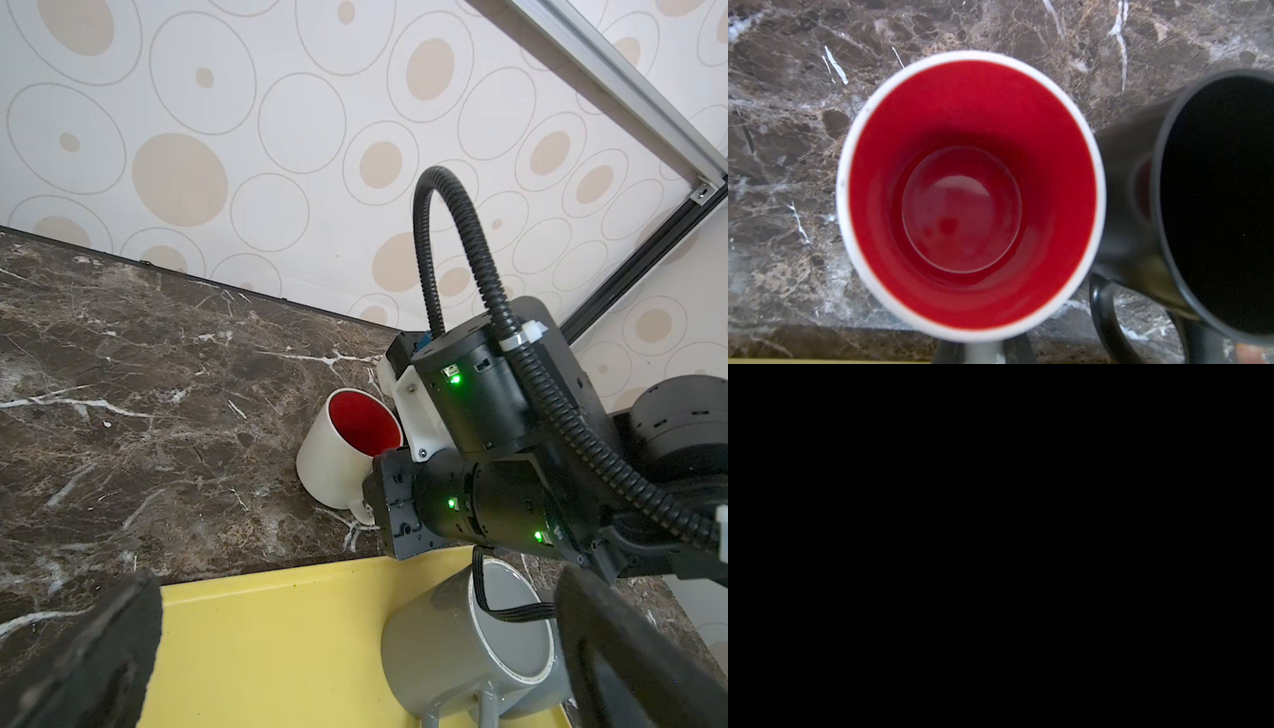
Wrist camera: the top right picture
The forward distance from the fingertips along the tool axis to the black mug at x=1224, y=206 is 3.2 cm.
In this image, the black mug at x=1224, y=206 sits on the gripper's right.
